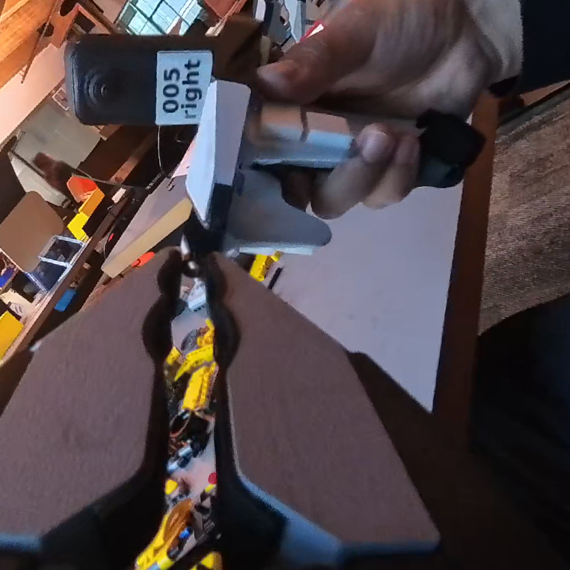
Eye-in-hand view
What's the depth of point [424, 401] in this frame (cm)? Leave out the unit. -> 29.1
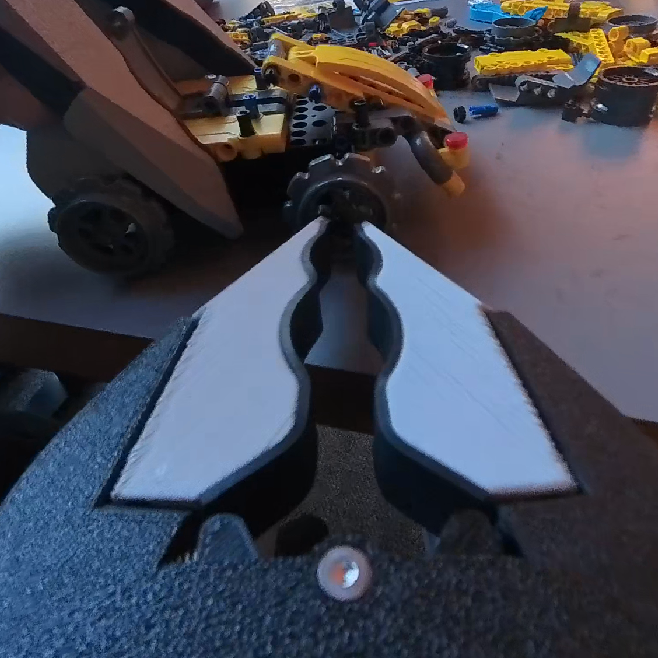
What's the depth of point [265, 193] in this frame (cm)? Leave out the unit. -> 18.0
